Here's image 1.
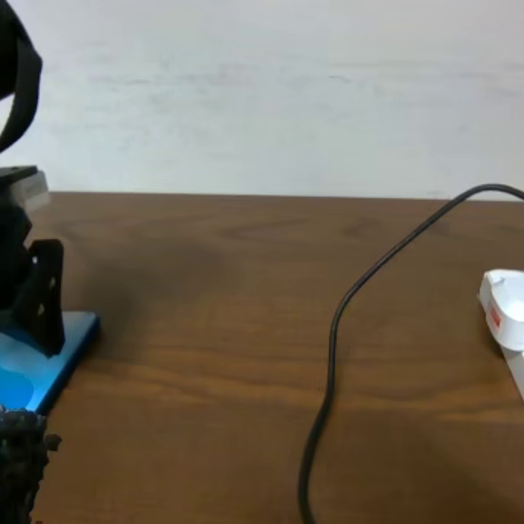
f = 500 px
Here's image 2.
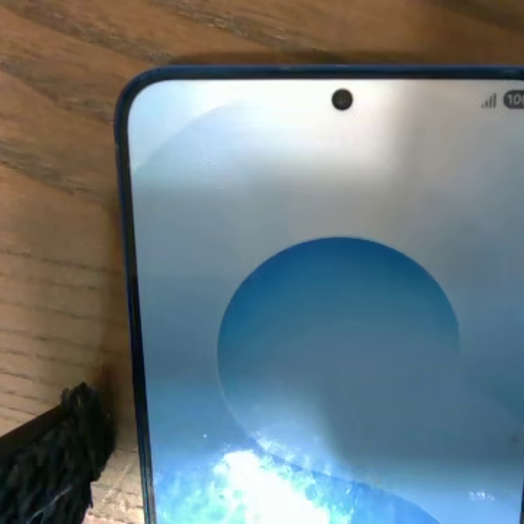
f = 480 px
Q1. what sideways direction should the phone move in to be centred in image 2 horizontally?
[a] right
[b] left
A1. [b] left

